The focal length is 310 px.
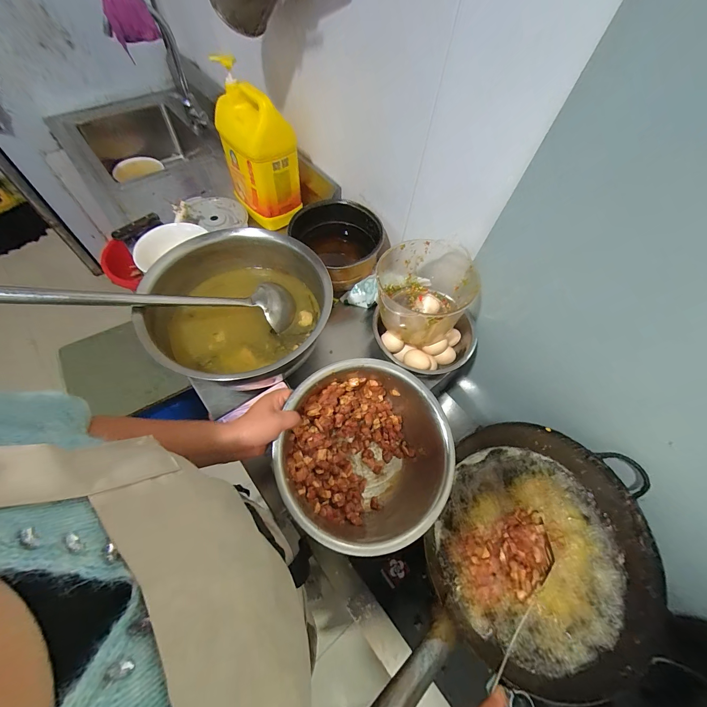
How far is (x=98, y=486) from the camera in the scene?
0.20m

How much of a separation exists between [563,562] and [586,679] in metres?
0.13

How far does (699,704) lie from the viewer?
17.21 inches

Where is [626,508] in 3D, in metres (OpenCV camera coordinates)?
(0.449, 0.255, 0.511)

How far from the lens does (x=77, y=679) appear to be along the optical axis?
5.48 inches

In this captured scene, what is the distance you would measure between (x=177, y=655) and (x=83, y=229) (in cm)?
164.4

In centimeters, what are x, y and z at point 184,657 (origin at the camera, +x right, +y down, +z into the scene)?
(-9.2, 16.6, 17.0)

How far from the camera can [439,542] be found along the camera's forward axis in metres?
0.49

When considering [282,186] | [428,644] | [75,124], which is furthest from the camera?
[75,124]

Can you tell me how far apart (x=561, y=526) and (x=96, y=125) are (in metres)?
1.68

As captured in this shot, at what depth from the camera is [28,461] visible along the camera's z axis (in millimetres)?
178

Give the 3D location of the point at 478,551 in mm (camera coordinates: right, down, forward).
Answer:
(197, 312, 491)

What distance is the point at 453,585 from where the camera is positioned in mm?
468

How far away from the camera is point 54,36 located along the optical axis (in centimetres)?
88.9

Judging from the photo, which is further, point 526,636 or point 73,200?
point 73,200

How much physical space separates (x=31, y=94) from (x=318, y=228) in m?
1.02

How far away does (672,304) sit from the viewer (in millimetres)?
553

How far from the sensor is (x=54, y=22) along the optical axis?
0.87 meters

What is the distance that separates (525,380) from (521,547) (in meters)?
0.35

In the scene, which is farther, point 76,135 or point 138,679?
point 76,135

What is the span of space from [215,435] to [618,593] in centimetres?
64.1

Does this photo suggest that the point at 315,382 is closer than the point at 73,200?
Yes

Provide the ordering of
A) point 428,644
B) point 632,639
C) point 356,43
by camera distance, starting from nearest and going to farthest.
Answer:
point 428,644 → point 632,639 → point 356,43
